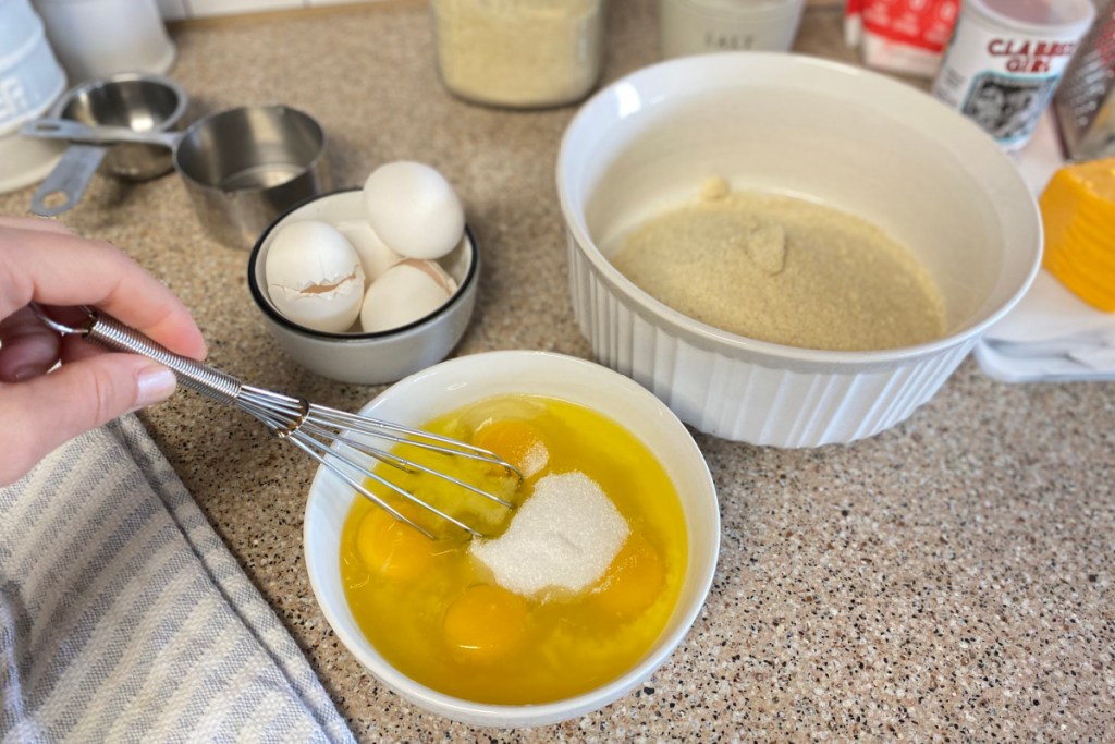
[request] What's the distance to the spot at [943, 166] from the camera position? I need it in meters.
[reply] 0.550 meters.
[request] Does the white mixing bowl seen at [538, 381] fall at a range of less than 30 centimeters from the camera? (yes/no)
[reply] No.
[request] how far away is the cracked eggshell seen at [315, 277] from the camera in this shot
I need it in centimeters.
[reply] 49.4 centimeters.
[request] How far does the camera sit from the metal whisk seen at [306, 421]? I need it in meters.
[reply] 0.448 meters.
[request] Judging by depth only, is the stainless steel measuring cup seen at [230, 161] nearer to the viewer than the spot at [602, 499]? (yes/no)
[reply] No.
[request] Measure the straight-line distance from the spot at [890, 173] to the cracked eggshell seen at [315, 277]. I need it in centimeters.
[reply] 29.1 centimeters.
